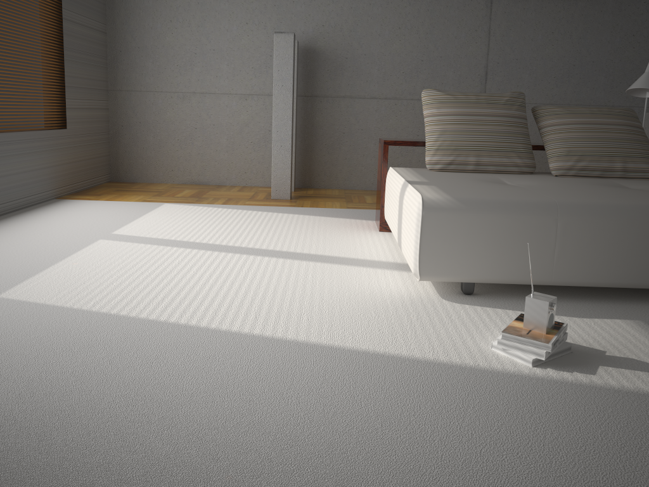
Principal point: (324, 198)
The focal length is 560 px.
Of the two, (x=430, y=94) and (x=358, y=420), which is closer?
(x=358, y=420)

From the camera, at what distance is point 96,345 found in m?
2.15

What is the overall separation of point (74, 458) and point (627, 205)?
2605 mm

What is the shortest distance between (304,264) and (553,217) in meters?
1.44

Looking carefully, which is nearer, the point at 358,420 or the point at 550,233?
the point at 358,420

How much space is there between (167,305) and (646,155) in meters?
3.34

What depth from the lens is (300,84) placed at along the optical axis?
21.6 ft

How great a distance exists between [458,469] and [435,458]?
0.07m

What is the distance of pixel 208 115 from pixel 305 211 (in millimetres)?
2195

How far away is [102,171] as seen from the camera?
6.55 metres

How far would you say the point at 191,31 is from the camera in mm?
6511

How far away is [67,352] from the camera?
209cm

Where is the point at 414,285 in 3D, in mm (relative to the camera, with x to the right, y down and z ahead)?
(488, 470, 3051)

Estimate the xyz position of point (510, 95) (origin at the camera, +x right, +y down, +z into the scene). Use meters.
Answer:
(1.40, -0.78, 4.22)

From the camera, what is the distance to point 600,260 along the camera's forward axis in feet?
9.12

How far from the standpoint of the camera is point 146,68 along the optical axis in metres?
6.58

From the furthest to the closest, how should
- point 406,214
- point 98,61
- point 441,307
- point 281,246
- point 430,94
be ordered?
point 98,61 → point 430,94 → point 281,246 → point 406,214 → point 441,307

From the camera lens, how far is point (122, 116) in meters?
6.67

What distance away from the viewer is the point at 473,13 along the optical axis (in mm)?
6441

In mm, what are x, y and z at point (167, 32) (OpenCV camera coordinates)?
(-1831, -1929, 6513)

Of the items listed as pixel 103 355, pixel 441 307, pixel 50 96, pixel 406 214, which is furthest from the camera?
pixel 50 96

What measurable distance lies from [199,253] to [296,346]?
1533 millimetres
